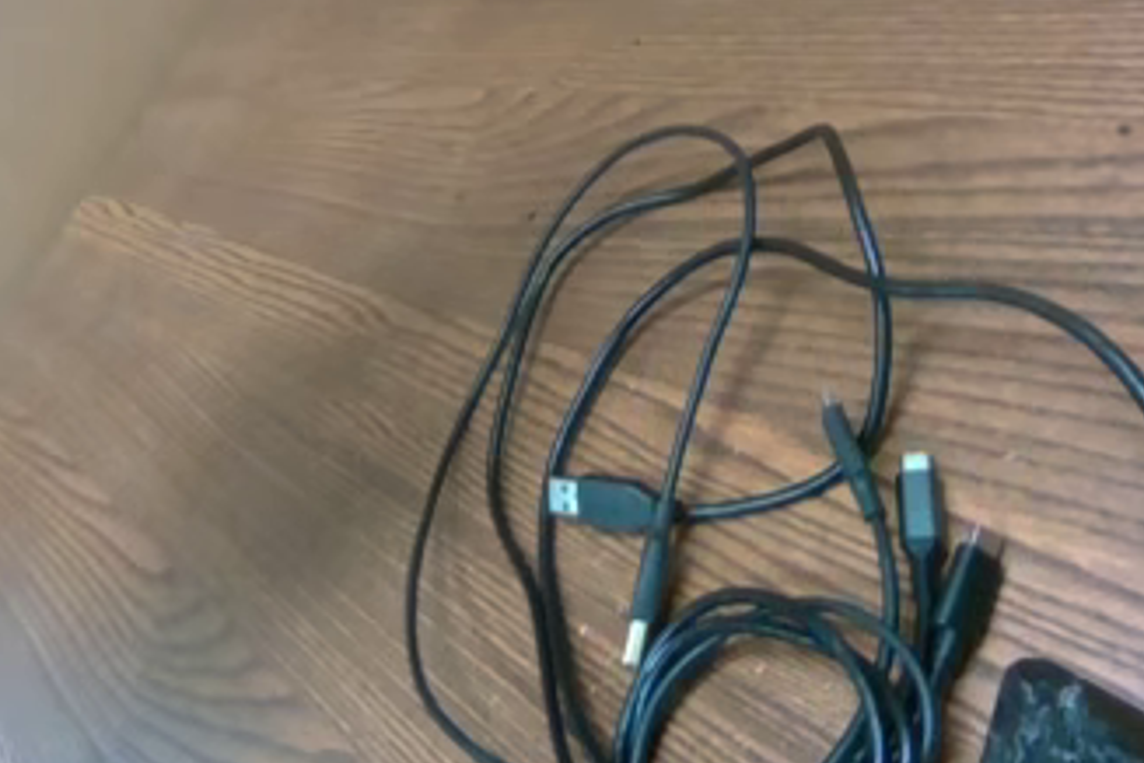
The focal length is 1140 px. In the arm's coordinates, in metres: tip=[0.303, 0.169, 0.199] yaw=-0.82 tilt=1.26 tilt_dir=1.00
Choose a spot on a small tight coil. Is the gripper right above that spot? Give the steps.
Small tight coil: pixel (753, 670)
Spot straight below the gripper: below the picture
Error right in the picture ~ -0.066 m
Error up in the picture ~ 0.098 m
Picture right, in the arm's axes = (cos(yaw), sin(yaw)) = (cos(-0.82), sin(-0.82)) = (0.682, -0.731)
Picture up, in the arm's axes = (-sin(yaw), cos(yaw)) = (0.731, 0.682)
Move = error right * picture right + error up * picture up = -0.066 * (0.682, -0.731) + 0.098 * (0.731, 0.682) = (0.027, 0.115) m
New position = tip + move = (0.303, 0.169) + (0.027, 0.115) = (0.330, 0.284) m
Distance to move = sqrt(0.027**2 + 0.115**2) = 0.118 m
Lined up (within 0.02 m)? 0.118 >= 0.02, so no
